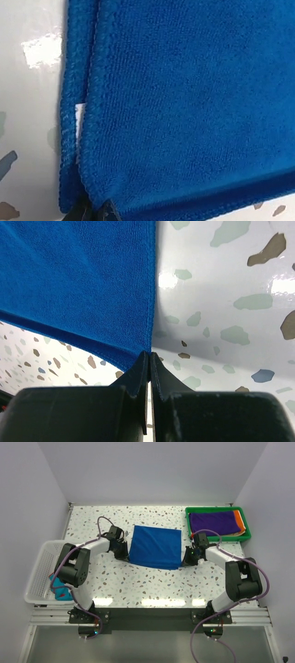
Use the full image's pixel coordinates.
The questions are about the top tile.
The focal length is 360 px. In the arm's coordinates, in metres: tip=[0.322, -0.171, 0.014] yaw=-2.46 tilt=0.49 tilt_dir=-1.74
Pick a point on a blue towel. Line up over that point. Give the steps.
Blue towel: at (236, 60)
Where the gripper would land: (91, 198)
Gap right in the picture ≈ 0.064 m
Gap up in the picture ≈ 0.054 m
Picture right, in the arm's axes = (cos(yaw), sin(yaw)) = (cos(-2.46), sin(-2.46)) = (-0.777, -0.630)
Picture up, in the arm's axes = (-sin(yaw), cos(yaw)) = (0.630, -0.777)
Move = gap right * picture right + gap up * picture up = 0.064 * (-0.777, -0.630) + 0.054 * (0.630, -0.777) = (-0.016, -0.082) m
New position = tip + move = (0.322, -0.171) + (-0.016, -0.082) = (0.306, -0.253) m
Distance to move = sqrt((-0.016)^2 + (-0.082)^2) = 0.084 m
Already lined up (within 0.02 m)? 0.084 >= 0.02, so no
